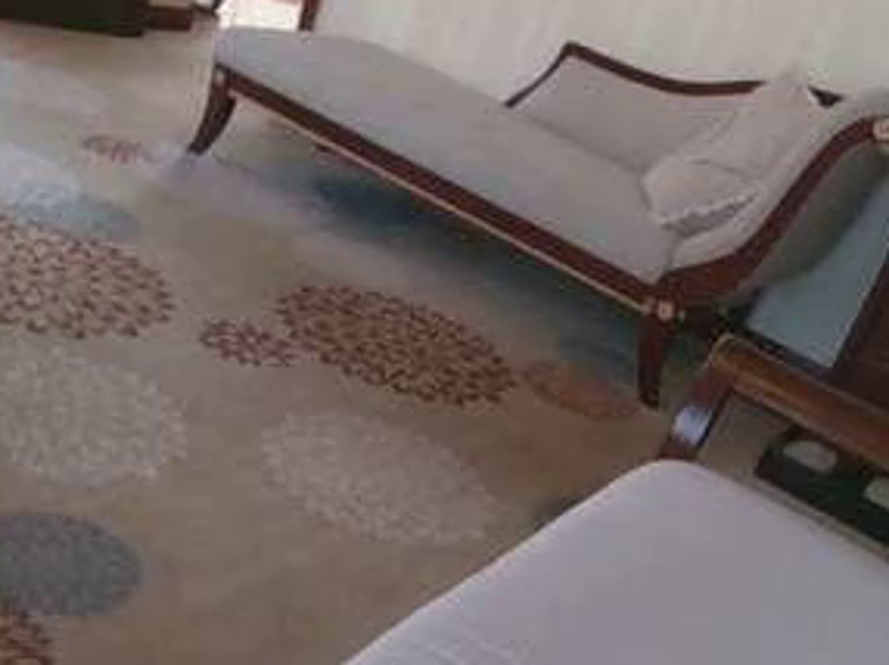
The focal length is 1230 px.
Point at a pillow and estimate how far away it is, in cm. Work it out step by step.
Location: (713, 175)
Edges: (653, 218), (816, 99)
Size in pixels = √((816 - 653)² + (218 - 99)²) = 202 px
Real size ≈ 52.2 cm
Distance from the camera = focal length · real size / size in pixels = 1230 · 52.2 / 202 = 317.9 cm
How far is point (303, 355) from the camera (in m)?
2.584
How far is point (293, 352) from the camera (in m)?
2.587
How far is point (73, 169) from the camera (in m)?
3.093
